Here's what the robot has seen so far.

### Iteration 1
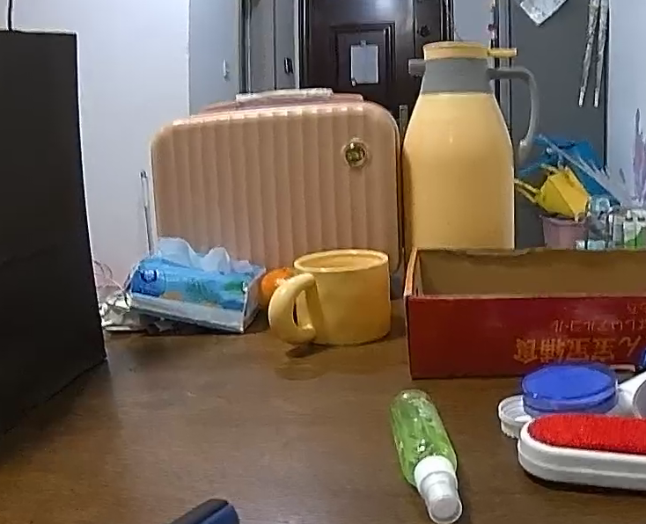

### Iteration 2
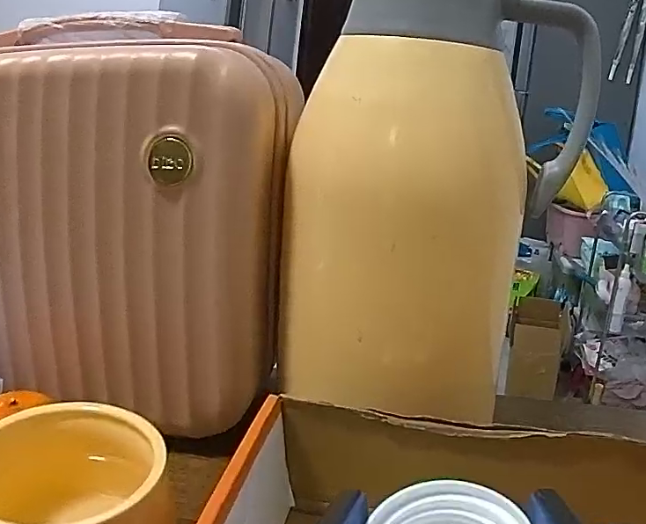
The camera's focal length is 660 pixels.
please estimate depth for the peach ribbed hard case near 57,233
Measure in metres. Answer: 0.35 m
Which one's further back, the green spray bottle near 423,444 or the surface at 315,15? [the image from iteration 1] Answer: the surface at 315,15
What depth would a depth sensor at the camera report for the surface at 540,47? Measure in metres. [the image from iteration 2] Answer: 2.63 m
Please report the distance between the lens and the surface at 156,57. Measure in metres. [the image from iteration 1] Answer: 2.93 m
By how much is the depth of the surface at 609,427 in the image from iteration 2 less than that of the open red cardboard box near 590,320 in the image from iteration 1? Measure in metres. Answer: 0.07 m
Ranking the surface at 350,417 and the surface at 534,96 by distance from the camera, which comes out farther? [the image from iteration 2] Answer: the surface at 534,96
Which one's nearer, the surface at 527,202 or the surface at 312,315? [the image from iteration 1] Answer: the surface at 312,315
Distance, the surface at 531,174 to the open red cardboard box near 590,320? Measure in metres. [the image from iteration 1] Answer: 2.70 m
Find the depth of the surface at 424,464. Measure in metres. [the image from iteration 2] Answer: 0.32 m
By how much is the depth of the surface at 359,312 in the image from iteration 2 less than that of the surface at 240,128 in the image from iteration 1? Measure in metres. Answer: 0.43 m
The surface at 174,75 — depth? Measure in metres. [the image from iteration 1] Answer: 2.93 m
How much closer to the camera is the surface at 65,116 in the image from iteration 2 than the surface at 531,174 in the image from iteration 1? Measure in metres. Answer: 2.70 m
